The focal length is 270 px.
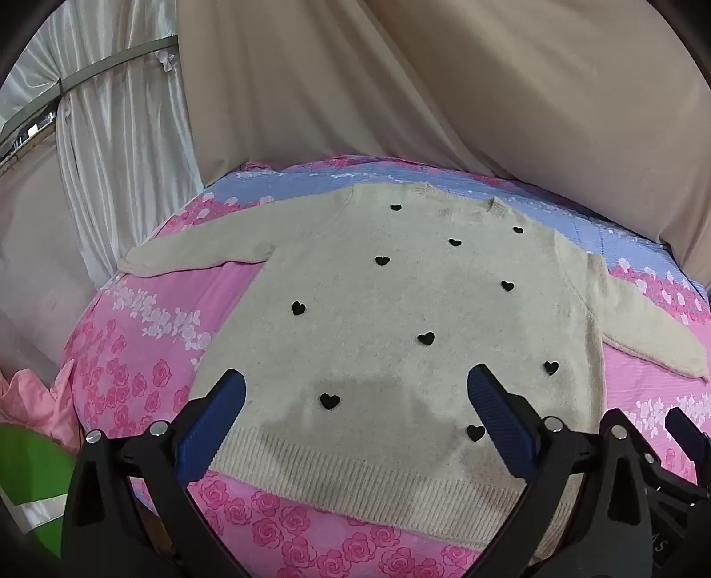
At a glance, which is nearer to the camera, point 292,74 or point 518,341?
point 518,341

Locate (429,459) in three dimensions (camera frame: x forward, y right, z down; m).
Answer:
(0.218, 0.071, 0.160)

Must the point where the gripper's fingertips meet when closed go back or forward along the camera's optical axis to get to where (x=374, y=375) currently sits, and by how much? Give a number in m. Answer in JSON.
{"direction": "forward", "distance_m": 0.151}

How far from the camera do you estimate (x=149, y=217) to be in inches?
20.16

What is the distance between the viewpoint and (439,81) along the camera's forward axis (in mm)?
414

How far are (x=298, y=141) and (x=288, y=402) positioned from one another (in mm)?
631

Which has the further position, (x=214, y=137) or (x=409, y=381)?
(x=214, y=137)

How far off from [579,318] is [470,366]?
19.8cm

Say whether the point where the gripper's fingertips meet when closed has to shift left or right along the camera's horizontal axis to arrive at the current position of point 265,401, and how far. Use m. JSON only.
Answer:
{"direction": "left", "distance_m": 0.095}

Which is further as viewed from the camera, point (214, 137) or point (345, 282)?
point (214, 137)

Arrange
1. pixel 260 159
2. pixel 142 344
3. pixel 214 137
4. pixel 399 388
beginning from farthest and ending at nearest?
pixel 260 159 > pixel 214 137 > pixel 142 344 > pixel 399 388

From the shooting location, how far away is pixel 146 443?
5.2 cm

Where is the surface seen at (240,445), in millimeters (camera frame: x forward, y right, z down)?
(233, -119, 159)

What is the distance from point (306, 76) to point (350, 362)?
0.601 m

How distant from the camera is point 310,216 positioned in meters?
0.468

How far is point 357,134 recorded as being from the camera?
602 millimetres

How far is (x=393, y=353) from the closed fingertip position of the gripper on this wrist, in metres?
0.174

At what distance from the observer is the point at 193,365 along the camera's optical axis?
0.301 m

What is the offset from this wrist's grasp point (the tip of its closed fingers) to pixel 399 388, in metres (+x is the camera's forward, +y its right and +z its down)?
(0.138, 0.046, 0.066)

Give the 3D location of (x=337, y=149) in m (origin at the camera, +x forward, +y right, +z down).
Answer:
(0.647, -0.045, -0.369)

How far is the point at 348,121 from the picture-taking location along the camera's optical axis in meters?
0.571

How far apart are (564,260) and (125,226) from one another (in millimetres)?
891

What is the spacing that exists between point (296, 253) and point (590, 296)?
47.3 centimetres

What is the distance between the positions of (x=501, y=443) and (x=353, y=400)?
0.671 feet

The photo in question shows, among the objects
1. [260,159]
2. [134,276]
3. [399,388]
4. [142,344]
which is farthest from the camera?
[260,159]

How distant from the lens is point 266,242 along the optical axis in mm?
434

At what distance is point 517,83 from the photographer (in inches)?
12.85
